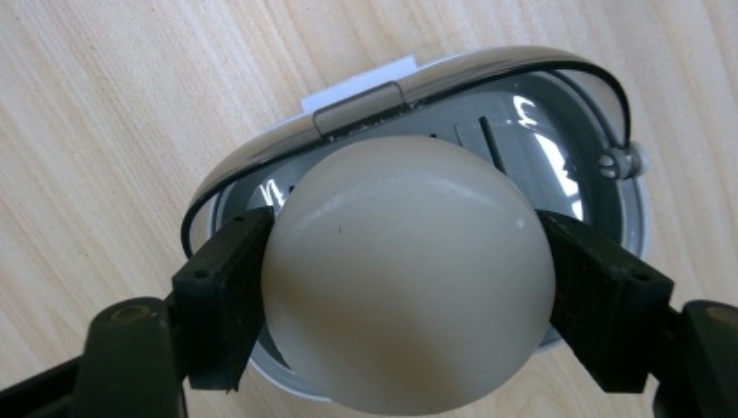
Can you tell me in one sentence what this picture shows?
A black gripper holds a smooth, pale egg-like object above a grey container with a see-through lid, on a light wooden surface.
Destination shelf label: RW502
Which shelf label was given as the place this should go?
The shelf label given is RW502.
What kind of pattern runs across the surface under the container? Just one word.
Woodgrain
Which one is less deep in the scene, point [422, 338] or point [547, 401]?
Point [422, 338]
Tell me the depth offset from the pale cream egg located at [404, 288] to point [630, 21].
5.7 centimeters
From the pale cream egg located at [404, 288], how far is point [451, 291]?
1.0 centimeters
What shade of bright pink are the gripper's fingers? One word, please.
Black
